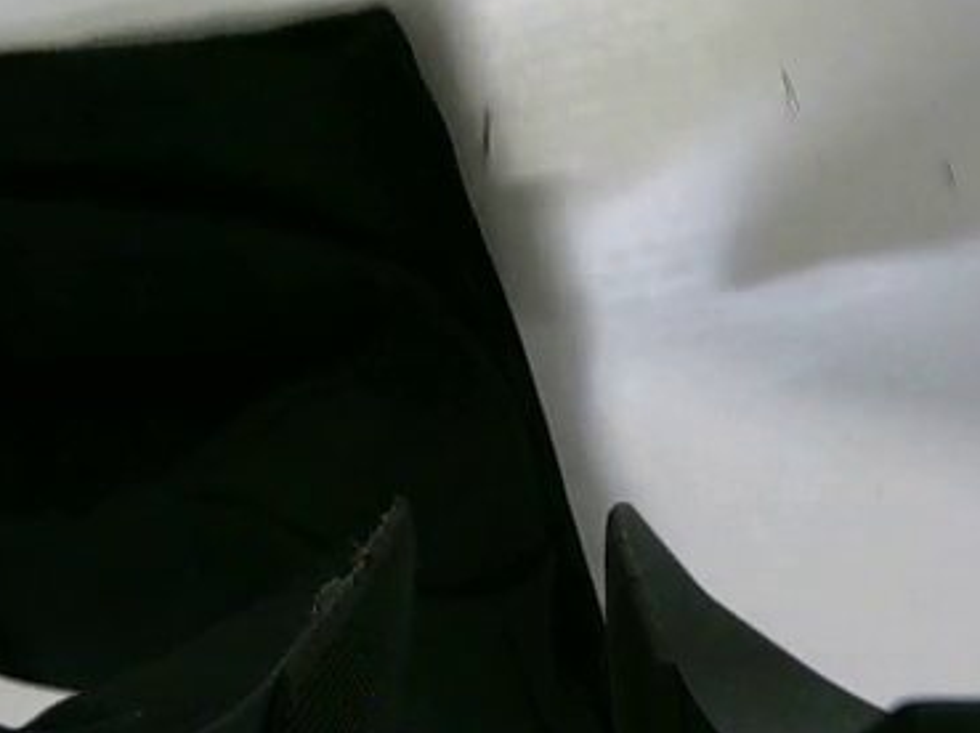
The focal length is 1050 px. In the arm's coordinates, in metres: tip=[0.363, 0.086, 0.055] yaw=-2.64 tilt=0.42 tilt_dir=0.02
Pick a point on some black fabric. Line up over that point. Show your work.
Black fabric: pixel (78, 343)
Where the gripper would land: (606, 358)
Gap right in the image ~ -0.114 m
Gap up in the image ~ -0.022 m
Image right, in the arm's axes = (cos(yaw), sin(yaw)) = (cos(-2.64), sin(-2.64)) = (-0.877, -0.481)
Image up, in the arm's axes = (-sin(yaw), cos(yaw)) = (0.481, -0.877)
Move = gap right * image right + gap up * image up = -0.114 * (-0.877, -0.481) + (-0.022) * (0.481, -0.877) = (0.089, 0.074) m
Goal = tip + move = (0.363, 0.086) + (0.089, 0.074) = (0.452, 0.160) m
Length of the move = sqrt(0.089**2 + 0.074**2) = 0.116 m
Lined up to begin with (within 0.02 m)? 0.116 >= 0.02, so no
